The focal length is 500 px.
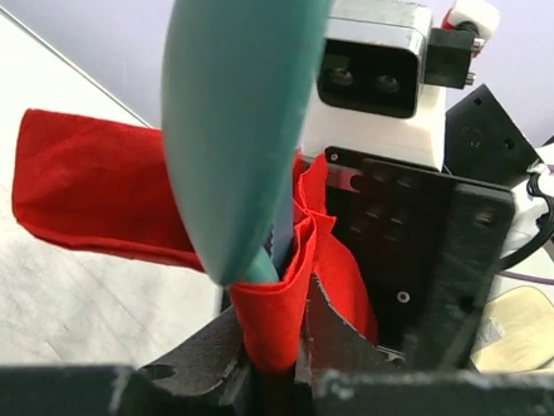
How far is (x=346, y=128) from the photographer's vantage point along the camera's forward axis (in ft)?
0.68

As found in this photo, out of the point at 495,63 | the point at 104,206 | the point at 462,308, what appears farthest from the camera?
the point at 495,63

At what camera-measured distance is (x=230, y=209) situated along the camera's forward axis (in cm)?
6.7

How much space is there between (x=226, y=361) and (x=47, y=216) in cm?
4.5

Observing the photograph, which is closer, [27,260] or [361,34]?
[361,34]

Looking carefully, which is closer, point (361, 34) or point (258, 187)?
point (258, 187)

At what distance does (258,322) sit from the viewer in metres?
0.08

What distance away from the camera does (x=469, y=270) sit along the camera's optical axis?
0.574 feet

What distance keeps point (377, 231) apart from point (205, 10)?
15.2cm

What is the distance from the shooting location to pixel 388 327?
21.1 centimetres

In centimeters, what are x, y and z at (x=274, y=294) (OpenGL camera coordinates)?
(0.0, -1.4, -7.9)

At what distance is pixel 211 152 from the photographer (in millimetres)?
67

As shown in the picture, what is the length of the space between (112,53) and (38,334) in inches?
16.99

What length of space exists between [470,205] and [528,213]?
0.697ft

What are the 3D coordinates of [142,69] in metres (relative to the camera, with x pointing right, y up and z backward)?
(-0.186, 0.192, -0.703)

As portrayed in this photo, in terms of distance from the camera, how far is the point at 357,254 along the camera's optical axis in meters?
0.21

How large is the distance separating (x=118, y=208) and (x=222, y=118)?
0.04 metres

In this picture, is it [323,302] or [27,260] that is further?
[27,260]

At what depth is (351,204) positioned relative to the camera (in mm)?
206

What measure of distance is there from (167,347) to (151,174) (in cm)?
41.7

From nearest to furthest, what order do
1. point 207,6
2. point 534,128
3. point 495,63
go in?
1. point 207,6
2. point 495,63
3. point 534,128

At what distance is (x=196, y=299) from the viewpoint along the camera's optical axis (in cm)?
54.7

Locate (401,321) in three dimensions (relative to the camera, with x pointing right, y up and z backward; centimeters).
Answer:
(5.4, -4.9, -20.8)
